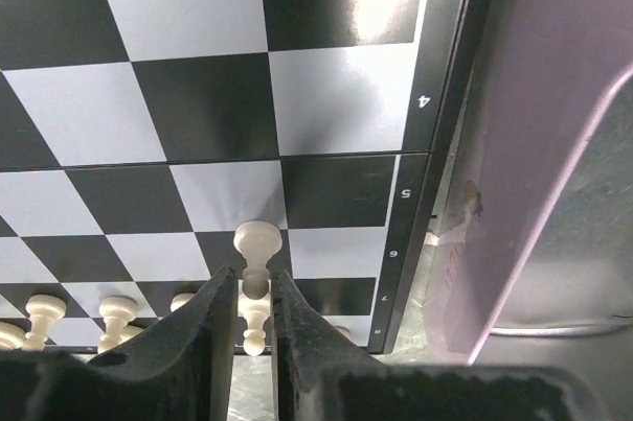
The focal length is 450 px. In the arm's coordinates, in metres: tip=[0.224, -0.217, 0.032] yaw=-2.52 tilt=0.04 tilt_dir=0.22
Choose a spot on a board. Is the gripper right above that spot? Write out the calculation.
Board: at (90, 113)
Going straight down, the gripper lands at: (254, 271)
Gap right in the image ≈ -0.041 m
Gap up in the image ≈ 0.055 m
Image right, in the arm's axes = (cos(yaw), sin(yaw)) = (cos(-2.52), sin(-2.52)) = (-0.813, -0.582)
Image up, in the arm's axes = (-sin(yaw), cos(yaw)) = (0.582, -0.813)
Move = gap right × image right + gap up × image up = -0.041 × (-0.813, -0.582) + 0.055 × (0.582, -0.813) = (0.065, -0.021) m
New position = tip + move = (0.224, -0.217) + (0.065, -0.021) = (0.289, -0.238) m
Distance to move = √(0.065² + (-0.021)²) = 0.068 m
Lined up (within 0.02 m)? 0.068 ≥ 0.02, so no
